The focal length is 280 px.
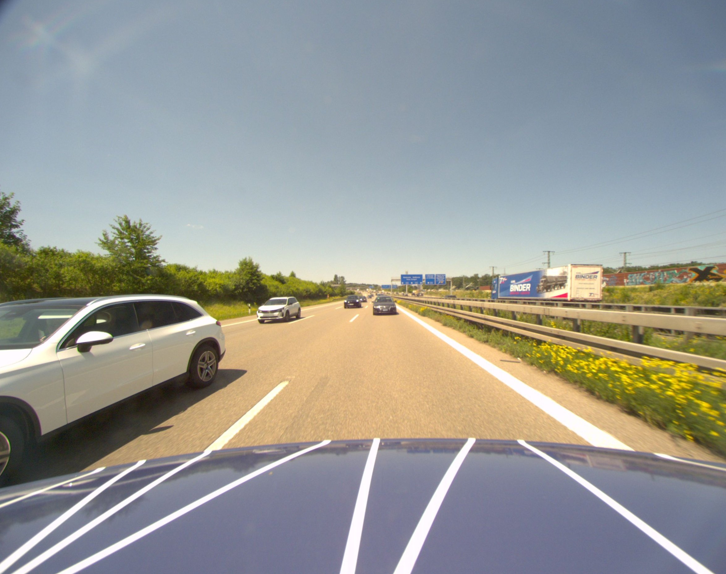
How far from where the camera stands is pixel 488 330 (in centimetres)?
996

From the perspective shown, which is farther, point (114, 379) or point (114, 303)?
point (114, 303)

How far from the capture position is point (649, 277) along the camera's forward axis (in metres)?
37.4

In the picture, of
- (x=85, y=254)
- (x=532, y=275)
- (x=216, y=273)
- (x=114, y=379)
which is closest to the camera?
(x=114, y=379)

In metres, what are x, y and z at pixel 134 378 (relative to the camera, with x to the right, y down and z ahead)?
(-2.84, 1.15, 3.63)

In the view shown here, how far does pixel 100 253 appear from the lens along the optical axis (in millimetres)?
27146

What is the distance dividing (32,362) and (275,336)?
957 centimetres

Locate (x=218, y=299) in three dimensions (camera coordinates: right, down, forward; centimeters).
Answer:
(-1936, 175, 3917)

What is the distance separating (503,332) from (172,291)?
29.1m

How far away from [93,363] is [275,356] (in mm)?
4985

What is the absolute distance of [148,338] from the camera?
4.15 metres

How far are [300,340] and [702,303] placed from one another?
133 ft

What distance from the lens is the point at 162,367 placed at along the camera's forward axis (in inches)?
162

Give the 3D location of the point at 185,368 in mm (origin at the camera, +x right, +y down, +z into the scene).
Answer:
(-2793, 1293, 4565)

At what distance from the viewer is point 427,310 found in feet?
61.5

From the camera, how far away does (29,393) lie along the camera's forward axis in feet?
8.57

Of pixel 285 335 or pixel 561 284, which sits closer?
pixel 285 335

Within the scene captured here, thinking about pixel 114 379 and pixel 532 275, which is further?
pixel 532 275

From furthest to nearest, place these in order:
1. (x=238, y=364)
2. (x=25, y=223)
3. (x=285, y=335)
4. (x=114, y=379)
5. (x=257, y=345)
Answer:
(x=25, y=223) → (x=285, y=335) → (x=257, y=345) → (x=238, y=364) → (x=114, y=379)

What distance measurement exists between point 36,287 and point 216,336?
86.8 ft

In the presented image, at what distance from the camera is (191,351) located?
15.4 ft

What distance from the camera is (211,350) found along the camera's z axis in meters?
5.45

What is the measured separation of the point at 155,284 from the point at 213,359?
2592 cm
